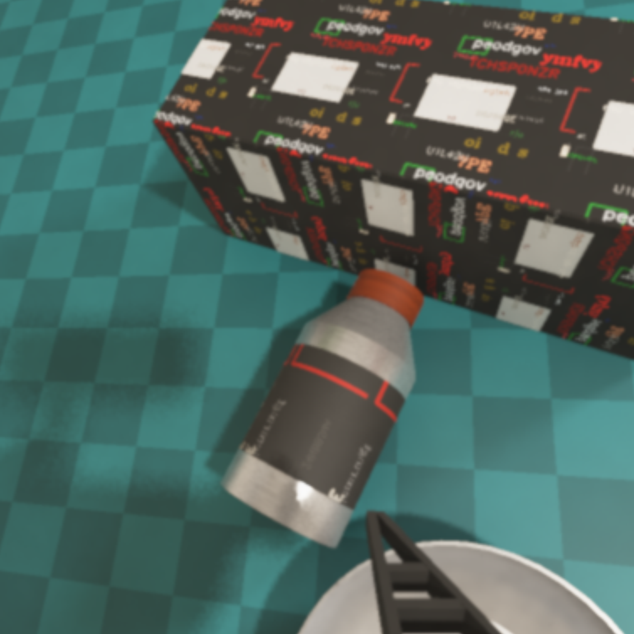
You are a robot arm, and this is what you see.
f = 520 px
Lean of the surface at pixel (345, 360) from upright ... 83°
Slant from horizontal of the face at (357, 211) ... 90°
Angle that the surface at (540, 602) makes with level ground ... 46°
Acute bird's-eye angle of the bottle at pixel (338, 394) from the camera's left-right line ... 63°
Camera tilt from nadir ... 25°
